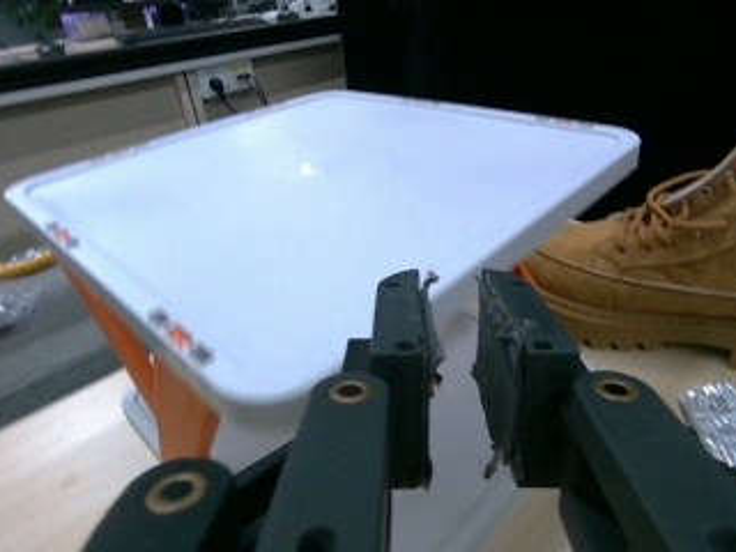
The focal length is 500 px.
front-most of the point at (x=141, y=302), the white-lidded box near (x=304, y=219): the point at (x=141, y=302)
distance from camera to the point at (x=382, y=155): 265 millimetres
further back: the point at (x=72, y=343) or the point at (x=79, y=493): the point at (x=72, y=343)
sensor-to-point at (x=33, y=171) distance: 1304 millimetres
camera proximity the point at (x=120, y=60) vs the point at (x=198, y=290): the point at (x=198, y=290)
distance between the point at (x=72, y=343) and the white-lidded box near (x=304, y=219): 1564 millimetres
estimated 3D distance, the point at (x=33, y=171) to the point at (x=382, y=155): 1346 millimetres
